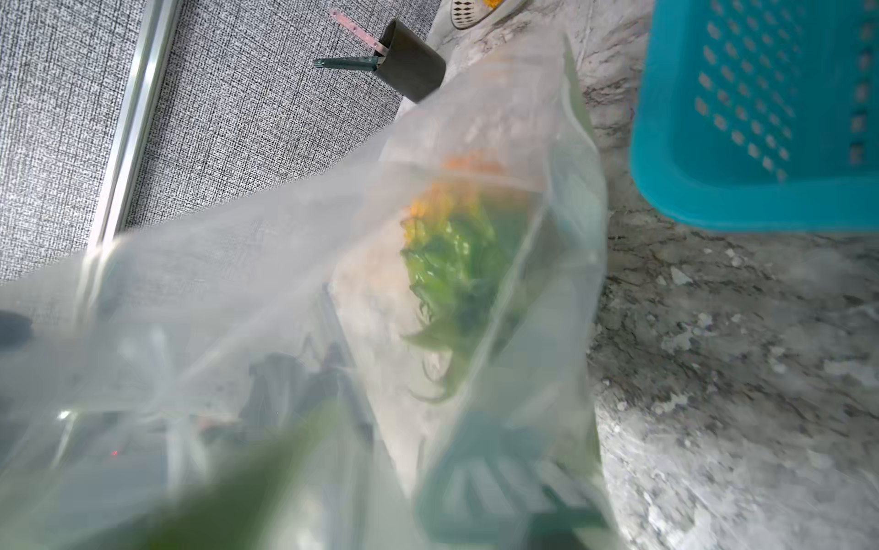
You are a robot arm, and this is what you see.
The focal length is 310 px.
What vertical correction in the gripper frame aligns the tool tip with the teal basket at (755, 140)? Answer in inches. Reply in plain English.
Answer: Move 2.9 inches up.
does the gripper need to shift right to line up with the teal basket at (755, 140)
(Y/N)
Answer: Y
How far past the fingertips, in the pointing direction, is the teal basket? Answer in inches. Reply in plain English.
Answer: Roughly 3.2 inches.
